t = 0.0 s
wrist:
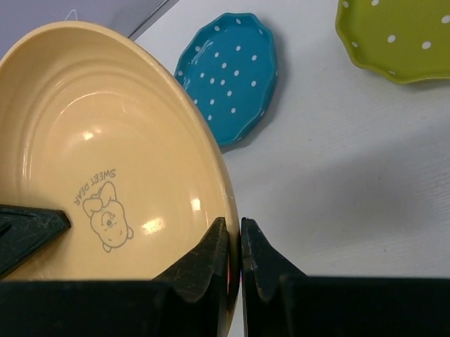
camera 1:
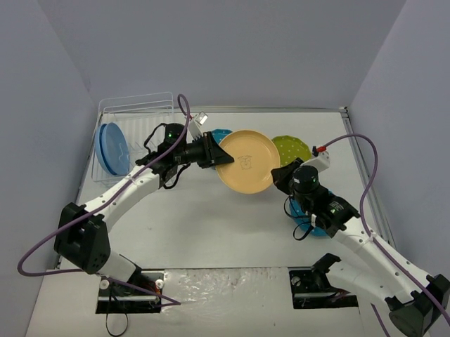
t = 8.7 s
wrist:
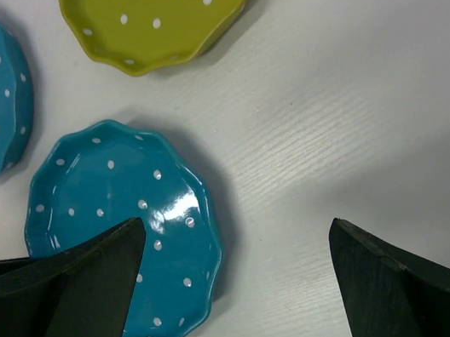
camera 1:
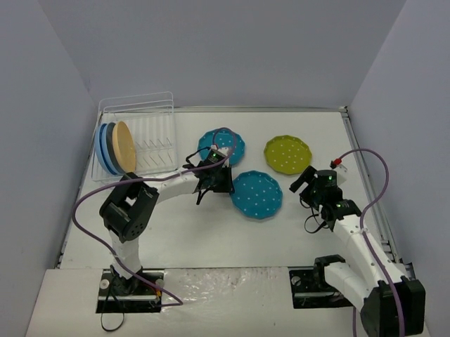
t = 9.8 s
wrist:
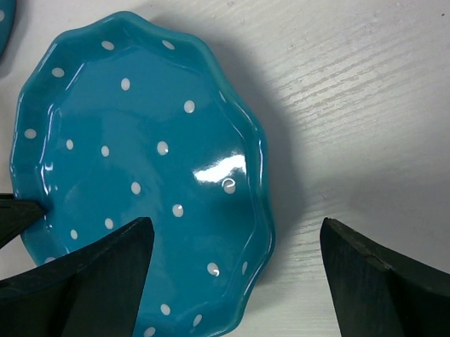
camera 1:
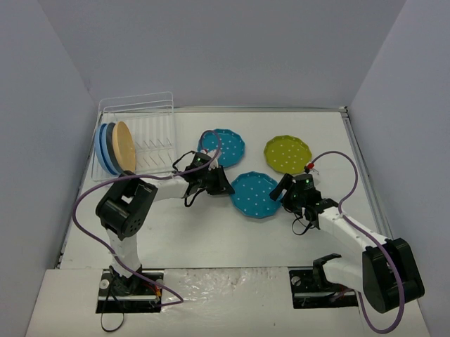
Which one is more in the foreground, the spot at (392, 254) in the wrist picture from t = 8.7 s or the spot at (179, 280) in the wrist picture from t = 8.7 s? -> spot at (392, 254) in the wrist picture from t = 8.7 s
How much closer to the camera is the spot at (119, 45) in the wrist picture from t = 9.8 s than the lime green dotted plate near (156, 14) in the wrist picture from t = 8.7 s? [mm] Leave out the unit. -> 71
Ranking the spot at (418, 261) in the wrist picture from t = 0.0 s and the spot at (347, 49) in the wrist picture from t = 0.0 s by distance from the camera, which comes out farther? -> spot at (347, 49) in the wrist picture from t = 0.0 s
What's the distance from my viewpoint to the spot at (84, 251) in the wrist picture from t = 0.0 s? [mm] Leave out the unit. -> 213
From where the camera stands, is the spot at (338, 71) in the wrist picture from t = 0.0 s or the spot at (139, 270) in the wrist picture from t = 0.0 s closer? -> spot at (139, 270) in the wrist picture from t = 0.0 s
